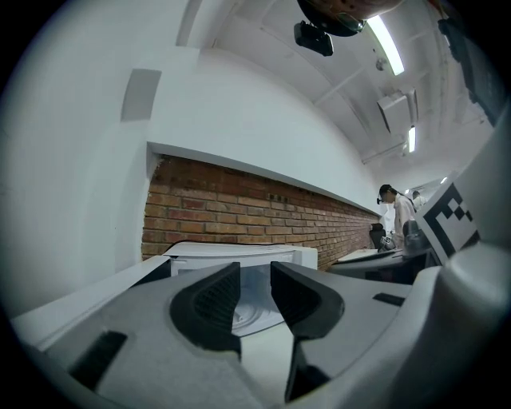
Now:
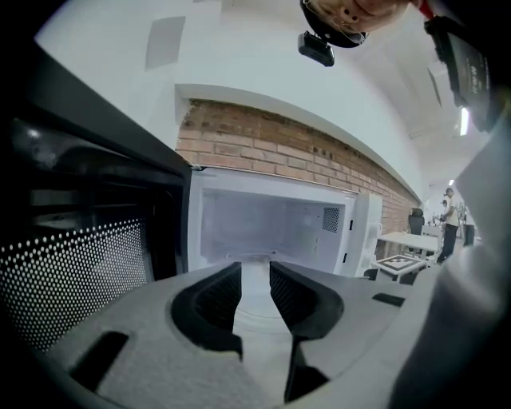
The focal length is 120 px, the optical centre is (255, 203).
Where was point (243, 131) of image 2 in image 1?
[208, 186]
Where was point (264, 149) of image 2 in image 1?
[226, 202]
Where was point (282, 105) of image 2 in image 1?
[241, 164]
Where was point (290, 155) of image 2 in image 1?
[249, 205]
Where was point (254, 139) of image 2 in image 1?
[217, 193]
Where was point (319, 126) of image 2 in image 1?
[274, 177]
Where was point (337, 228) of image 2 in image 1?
hidden
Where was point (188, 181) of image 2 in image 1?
[170, 270]
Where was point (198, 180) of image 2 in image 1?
[175, 264]
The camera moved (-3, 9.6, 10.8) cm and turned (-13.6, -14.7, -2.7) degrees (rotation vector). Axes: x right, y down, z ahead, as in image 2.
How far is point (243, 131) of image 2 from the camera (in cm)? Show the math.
In image 1: (208, 186)
Lens distortion: too large to triangulate
Depth ~ 53.3 cm
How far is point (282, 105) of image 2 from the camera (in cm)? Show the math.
In image 1: (241, 164)
Lens distortion: too large to triangulate
Depth ~ 45.5 cm
